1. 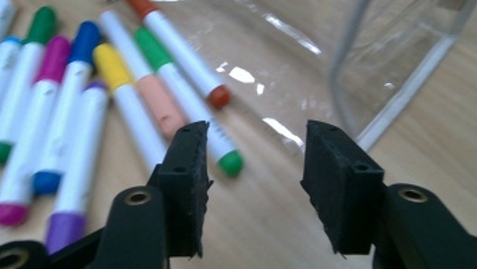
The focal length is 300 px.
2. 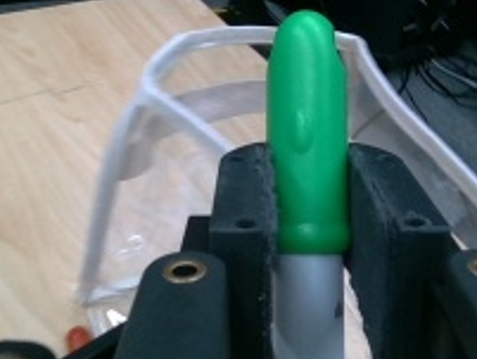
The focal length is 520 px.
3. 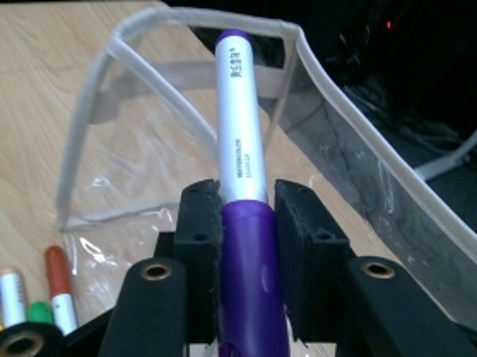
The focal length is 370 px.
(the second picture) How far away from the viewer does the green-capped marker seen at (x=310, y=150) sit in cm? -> 10.8 cm
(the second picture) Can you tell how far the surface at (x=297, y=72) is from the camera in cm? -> 11.6 cm
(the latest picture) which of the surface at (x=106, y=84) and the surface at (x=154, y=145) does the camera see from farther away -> the surface at (x=154, y=145)
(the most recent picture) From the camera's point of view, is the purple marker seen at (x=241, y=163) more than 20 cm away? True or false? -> false
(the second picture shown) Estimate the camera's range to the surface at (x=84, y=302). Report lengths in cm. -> 37.3 cm
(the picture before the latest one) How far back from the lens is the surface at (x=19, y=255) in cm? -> 39.9 cm
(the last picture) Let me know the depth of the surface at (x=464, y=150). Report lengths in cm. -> 180.8 cm
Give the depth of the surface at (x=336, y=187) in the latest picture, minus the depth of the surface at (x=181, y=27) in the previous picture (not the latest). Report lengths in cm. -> -15.7 cm
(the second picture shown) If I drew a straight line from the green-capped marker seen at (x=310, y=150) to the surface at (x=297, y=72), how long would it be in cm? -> 2.0 cm
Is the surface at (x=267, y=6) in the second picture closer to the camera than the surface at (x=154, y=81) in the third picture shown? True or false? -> false
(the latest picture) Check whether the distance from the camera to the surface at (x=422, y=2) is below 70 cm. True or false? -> false
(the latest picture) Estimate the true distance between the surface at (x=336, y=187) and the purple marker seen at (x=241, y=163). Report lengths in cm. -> 40.5 cm
